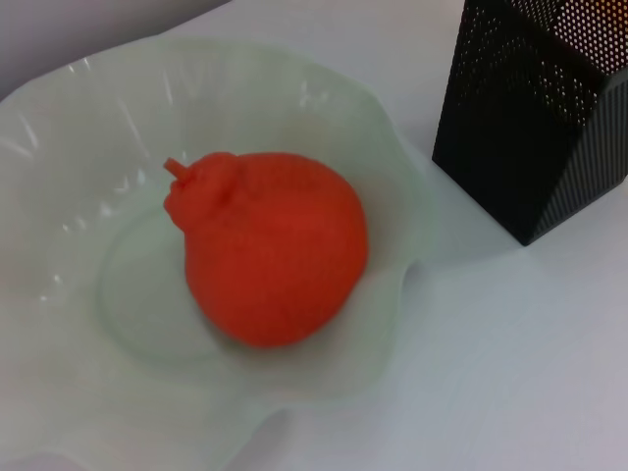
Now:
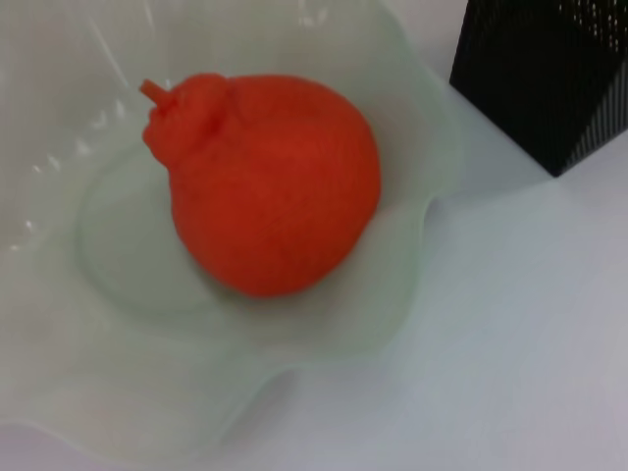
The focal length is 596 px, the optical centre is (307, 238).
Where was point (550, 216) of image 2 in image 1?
[520, 280]
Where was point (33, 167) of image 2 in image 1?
[62, 227]
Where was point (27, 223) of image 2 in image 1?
[55, 277]
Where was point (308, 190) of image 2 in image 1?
[304, 254]
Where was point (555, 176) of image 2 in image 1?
[524, 245]
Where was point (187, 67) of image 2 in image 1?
[202, 141]
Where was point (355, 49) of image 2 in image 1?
[349, 131]
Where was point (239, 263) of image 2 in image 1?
[243, 316]
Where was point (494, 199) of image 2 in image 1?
[470, 264]
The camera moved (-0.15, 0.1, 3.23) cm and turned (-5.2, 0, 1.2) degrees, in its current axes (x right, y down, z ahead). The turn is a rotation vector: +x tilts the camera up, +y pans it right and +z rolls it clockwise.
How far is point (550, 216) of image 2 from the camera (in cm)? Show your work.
In image 1: (520, 280)
Lens distortion: small
Corrected for the turn = (520, 280) rotated by (5.2, 0, -1.2) degrees = (520, 221)
Parallax in x = 520 - 550 = -30 px
Pixels from centre = 520 - 307 = 213 px
Depth = (focal length * move right - pixels from centre * move ahead) / parallax = (596 * (-0.15) - 213 * 3.23) / (-30) = (-89.4 - 687.99) / (-30) = -777.39 / (-30) = 25.9 cm
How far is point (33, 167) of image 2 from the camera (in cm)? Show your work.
In image 1: (62, 227)
Lens distortion: small
Corrected for the turn = (62, 227) rotated by (5.2, 0, -1.2) degrees = (60, 178)
Parallax in x = 60 - 33 = 27 px
Pixels from centre = 60 - 307 = -247 px
Depth = (focal length * move right - pixels from centre * move ahead) / parallax = (596 * (-0.15) - (-247) * 3.23) / 27 = (-89.4 - (-797.81)) / 27 = 708.41 / 27 = 26.2 cm
